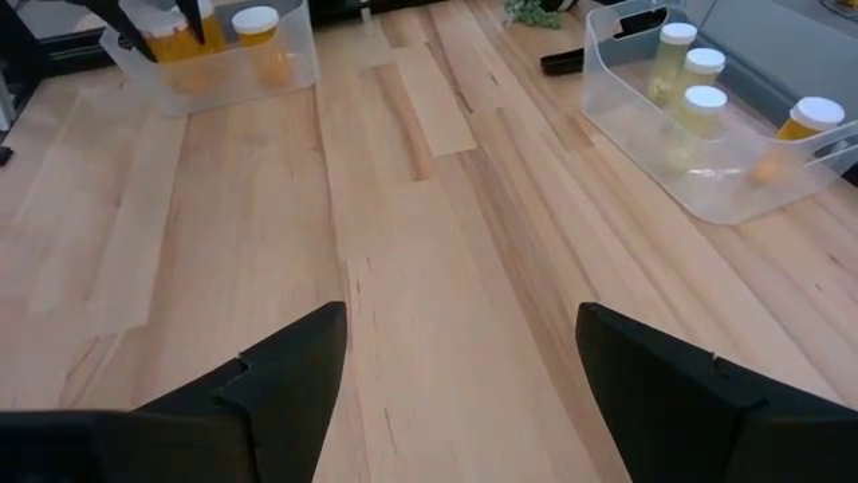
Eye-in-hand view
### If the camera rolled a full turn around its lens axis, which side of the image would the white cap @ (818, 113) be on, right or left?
Right

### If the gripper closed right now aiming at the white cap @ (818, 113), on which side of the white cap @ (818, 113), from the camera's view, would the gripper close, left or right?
Left

